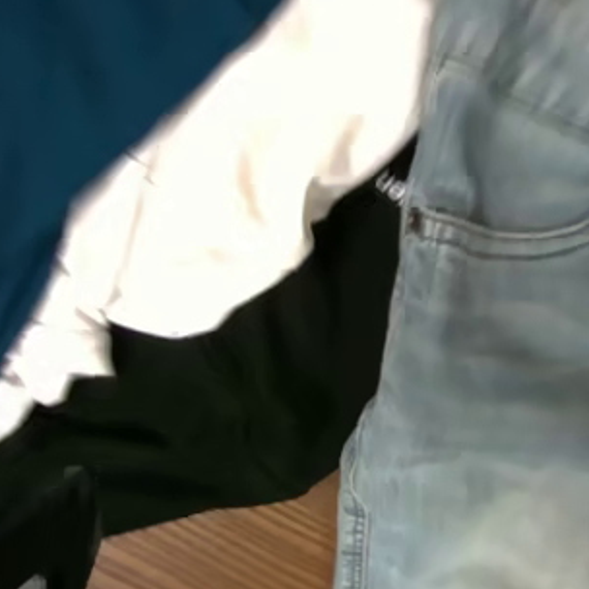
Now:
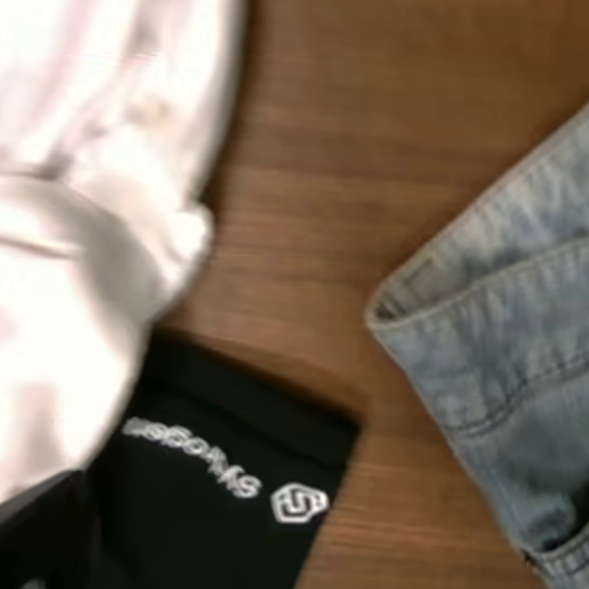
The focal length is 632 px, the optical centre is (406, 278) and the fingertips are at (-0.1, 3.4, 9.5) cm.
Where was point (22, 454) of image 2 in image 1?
[328, 159]
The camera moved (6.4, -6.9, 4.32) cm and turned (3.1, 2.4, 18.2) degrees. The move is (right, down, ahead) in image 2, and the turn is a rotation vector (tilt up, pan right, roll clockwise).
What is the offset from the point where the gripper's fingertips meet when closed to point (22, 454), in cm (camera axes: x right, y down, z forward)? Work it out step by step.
In image 1: (328, 159)
Lens distortion: small
With the camera's turn undone = (328, 159) rotated by (-3.1, -2.4, -18.2) degrees = (274, 227)
Disparity in x = 274 − 22 = 252 px
Pixels from centre = 274 − 406 = -132 px
Depth = (focal length × move right − pixels from centre × move ahead) ÷ disparity = (632 × 6.4 − (-132) × 4.32) ÷ 252 = (4044.8 − (-570.24)) ÷ 252 = 4615.04 ÷ 252 = 18.3 cm
Right of the camera ≈ -11.3 cm
Down from the camera ≈ 5.1 cm
From the fingertips = (right, down, depth) − fingertips = (-11.3, 5.1, 18.3) − (-0.1, 3.4, 9.5) = (-11.2, 1.7, 8.8) cm
Is that point where the fingertips would close? no
